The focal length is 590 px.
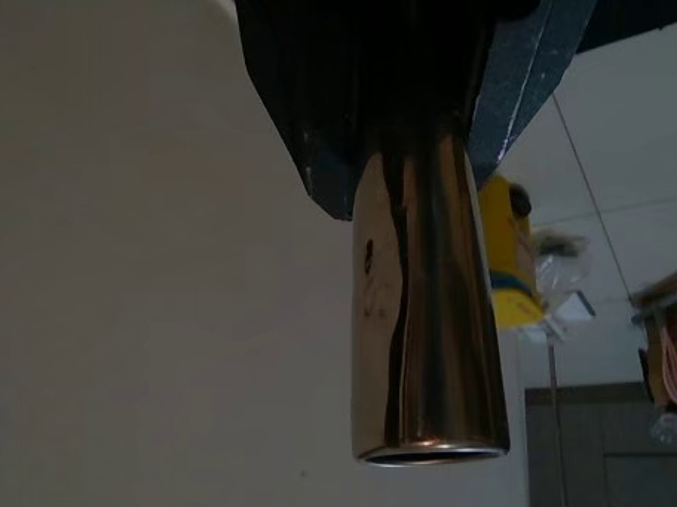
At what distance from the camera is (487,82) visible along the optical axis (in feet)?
0.23

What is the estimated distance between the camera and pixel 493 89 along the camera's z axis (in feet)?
0.23

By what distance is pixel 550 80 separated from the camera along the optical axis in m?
0.07

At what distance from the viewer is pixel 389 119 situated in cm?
7.4
